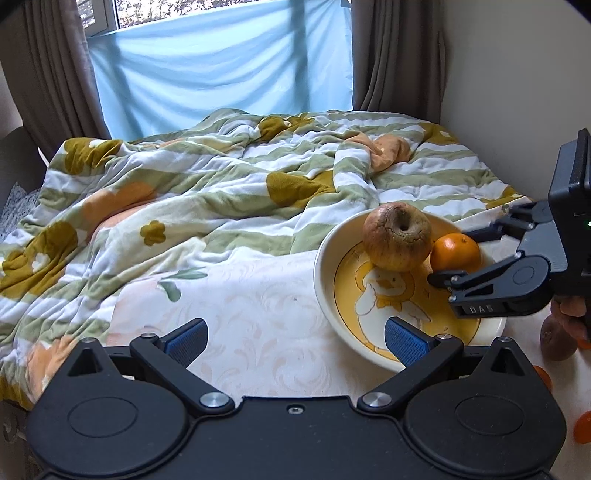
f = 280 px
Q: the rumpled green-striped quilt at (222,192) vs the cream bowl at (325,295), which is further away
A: rumpled green-striped quilt
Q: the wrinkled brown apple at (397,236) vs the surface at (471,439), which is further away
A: wrinkled brown apple at (397,236)
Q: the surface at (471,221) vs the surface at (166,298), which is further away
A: surface at (471,221)
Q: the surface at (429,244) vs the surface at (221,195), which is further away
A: surface at (221,195)
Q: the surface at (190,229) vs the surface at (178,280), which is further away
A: surface at (190,229)
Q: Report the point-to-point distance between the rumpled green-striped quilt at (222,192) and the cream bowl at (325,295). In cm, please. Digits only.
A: 50.6
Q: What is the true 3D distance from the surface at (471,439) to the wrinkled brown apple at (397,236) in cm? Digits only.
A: 21.1
